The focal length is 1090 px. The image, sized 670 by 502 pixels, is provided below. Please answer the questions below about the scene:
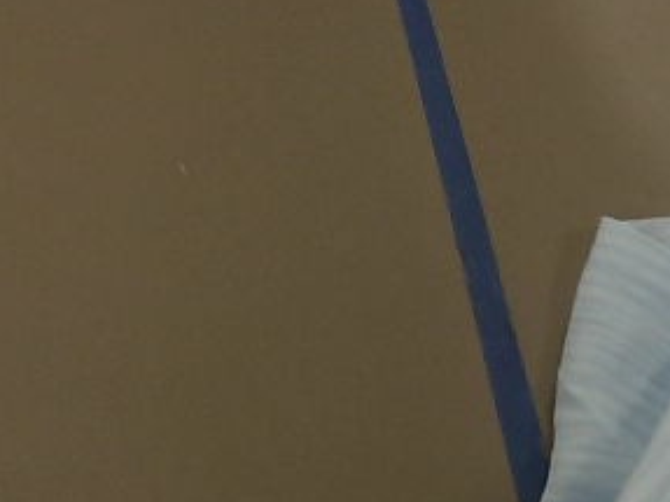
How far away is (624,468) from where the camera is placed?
0.25m

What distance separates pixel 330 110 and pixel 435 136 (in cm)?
3.3

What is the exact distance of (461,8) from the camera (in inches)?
13.74

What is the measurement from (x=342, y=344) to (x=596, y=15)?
0.14 metres

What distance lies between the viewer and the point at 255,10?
0.36m

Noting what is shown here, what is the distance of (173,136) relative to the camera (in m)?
0.33

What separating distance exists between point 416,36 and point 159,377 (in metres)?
0.14

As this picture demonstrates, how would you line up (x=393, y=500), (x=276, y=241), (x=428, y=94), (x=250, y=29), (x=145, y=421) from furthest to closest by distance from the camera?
(x=250, y=29), (x=428, y=94), (x=276, y=241), (x=145, y=421), (x=393, y=500)

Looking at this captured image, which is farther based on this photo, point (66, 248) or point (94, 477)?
point (66, 248)

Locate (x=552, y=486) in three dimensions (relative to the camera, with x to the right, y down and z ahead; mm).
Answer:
(51, 56, 250)

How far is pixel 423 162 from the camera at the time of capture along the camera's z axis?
1.035 ft

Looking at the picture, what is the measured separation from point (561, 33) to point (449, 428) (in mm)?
138

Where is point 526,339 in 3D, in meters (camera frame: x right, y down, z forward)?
(0.049, 0.023, 0.276)

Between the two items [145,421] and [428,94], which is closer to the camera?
[145,421]

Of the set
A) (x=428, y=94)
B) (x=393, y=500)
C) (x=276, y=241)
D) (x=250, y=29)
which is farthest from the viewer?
(x=250, y=29)

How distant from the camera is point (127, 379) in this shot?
0.941ft

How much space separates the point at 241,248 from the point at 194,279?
15 mm

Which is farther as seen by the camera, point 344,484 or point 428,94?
point 428,94

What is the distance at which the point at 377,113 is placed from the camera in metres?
0.33

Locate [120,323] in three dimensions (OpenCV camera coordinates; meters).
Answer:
(-0.057, 0.020, 0.297)

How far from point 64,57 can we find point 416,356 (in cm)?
15.7

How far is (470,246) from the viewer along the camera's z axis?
0.30 m

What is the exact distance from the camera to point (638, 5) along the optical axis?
34.0 centimetres
